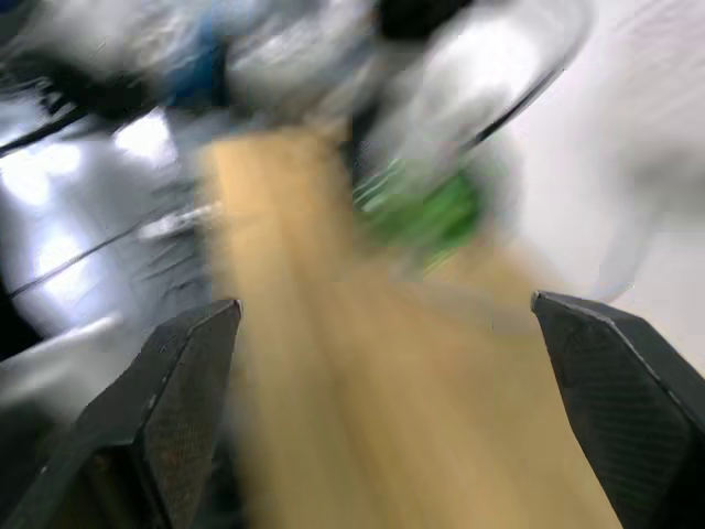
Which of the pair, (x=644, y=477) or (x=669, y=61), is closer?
(x=644, y=477)

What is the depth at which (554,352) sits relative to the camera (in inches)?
3.70

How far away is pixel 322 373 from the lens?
0.35m

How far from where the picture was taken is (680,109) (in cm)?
24.0

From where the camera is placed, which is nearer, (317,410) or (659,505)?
(659,505)

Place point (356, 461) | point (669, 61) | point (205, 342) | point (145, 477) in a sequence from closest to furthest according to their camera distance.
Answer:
1. point (145, 477)
2. point (205, 342)
3. point (669, 61)
4. point (356, 461)

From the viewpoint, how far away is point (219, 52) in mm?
260

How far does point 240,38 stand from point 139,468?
10.18 inches

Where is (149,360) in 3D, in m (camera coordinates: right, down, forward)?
(-0.033, 0.016, 0.070)

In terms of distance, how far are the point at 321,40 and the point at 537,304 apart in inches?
8.26

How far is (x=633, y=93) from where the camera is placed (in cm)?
25.9

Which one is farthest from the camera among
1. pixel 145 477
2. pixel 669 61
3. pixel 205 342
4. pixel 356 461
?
pixel 356 461

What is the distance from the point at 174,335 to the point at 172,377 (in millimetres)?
11

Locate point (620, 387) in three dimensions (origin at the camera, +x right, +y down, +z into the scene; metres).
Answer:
(0.044, 0.020, 0.070)

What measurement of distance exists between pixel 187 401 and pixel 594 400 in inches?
2.80

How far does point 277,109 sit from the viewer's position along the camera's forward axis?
279 mm

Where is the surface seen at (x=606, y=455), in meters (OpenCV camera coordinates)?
(0.044, 0.033, 0.075)

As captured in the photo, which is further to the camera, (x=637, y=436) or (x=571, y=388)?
(x=571, y=388)

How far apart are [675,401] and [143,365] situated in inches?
3.11

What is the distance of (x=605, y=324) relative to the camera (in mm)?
75

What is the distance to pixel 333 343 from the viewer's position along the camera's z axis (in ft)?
1.22

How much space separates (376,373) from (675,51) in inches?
11.15

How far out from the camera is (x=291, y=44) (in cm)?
25.0
